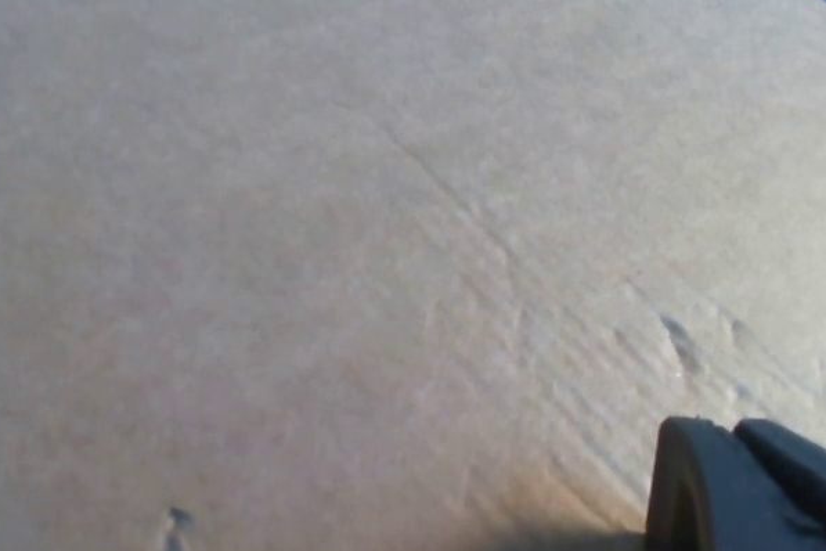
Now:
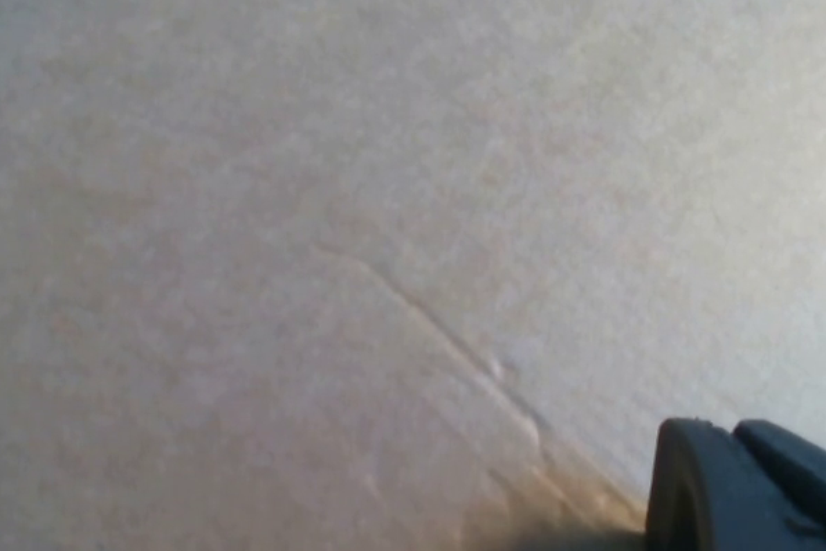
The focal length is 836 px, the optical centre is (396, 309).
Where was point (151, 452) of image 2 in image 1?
[455, 445]
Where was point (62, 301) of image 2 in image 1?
[372, 316]
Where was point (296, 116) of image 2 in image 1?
[535, 185]
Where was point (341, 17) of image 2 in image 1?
[560, 110]
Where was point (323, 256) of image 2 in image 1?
[570, 300]
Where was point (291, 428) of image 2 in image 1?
[564, 439]
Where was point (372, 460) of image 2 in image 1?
[634, 474]
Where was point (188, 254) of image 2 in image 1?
[464, 287]
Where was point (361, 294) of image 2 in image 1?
[606, 334]
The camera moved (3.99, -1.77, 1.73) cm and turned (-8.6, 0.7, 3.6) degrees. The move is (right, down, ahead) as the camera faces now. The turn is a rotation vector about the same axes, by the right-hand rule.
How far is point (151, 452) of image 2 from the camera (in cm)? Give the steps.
In image 1: (455, 445)
Lens distortion: small
With the camera's turn undone = (455, 445) rotated by (8.6, -0.7, -3.6) degrees = (448, 315)
Disparity in x = 448 - 151 = 297 px
Pixels from centre = 448 - 396 = 52 px
Depth = (focal length * move right - pixels from centre * move ahead) / disparity = (836 * 3.99 - 52 * 1.73) / 297 = (3335.64 - 89.96) / 297 = 3245.68 / 297 = 10.9 cm
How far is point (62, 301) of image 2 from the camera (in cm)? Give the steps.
In image 1: (372, 316)
Lens distortion: small
With the camera's turn undone = (372, 316) rotated by (8.6, -0.7, -3.6) degrees = (358, 192)
Disparity in x = 358 - 62 = 296 px
Pixels from centre = 358 - 396 = -38 px
Depth = (focal length * move right - pixels from centre * move ahead) / disparity = (836 * 3.99 - (-38) * 1.73) / 296 = (3335.64 - (-65.74)) / 296 = 3401.38 / 296 = 11.5 cm
